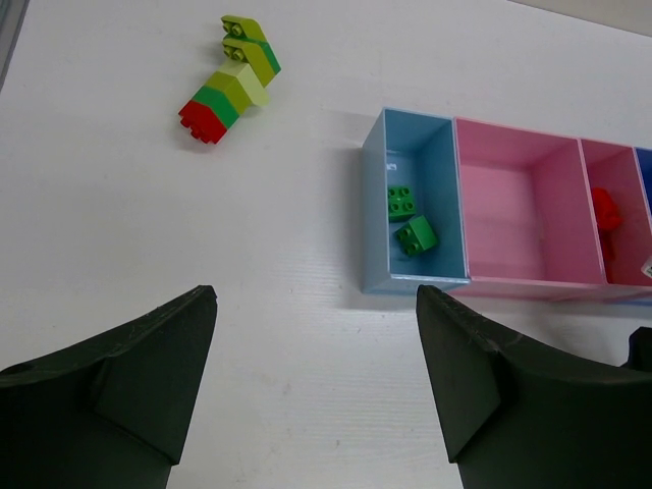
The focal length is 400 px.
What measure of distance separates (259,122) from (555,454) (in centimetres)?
41.0

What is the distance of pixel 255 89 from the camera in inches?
15.39

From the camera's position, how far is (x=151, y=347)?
0.098 meters

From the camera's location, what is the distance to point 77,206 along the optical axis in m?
0.353

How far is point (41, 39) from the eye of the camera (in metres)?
0.389

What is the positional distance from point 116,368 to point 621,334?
0.536 meters

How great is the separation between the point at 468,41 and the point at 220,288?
0.455 metres

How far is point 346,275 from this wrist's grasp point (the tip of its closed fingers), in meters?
0.247

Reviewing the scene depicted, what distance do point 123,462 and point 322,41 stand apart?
48.5cm

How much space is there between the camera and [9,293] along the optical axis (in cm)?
32.1

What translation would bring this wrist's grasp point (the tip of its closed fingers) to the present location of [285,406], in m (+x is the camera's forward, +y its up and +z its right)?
(0.198, -0.121, -0.032)

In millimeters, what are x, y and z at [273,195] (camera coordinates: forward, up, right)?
(401, 55, -56)

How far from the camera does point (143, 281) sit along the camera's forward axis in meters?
0.348

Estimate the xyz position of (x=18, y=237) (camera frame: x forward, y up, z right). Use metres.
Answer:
(0.334, 0.010, -0.263)

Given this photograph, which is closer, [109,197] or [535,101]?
[109,197]

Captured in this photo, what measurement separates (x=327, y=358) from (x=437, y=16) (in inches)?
18.27

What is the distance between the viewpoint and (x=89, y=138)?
1.223 feet

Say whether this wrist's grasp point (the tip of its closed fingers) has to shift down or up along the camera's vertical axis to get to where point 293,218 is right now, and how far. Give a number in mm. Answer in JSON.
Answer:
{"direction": "up", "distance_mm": 48}

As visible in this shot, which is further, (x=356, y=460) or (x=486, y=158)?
(x=486, y=158)

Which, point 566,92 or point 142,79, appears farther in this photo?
point 566,92

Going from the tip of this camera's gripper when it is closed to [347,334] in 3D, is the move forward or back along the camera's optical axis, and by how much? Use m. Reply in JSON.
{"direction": "forward", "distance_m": 0.229}

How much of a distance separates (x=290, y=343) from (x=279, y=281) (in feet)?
0.192

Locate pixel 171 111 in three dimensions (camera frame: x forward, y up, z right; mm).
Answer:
(400, 140, -159)

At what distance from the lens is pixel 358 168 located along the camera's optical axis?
1.418 ft

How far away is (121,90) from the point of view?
1.292 ft

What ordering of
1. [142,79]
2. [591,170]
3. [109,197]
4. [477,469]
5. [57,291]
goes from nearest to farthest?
[477,469] → [57,291] → [109,197] → [142,79] → [591,170]

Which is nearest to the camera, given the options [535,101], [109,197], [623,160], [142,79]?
[109,197]
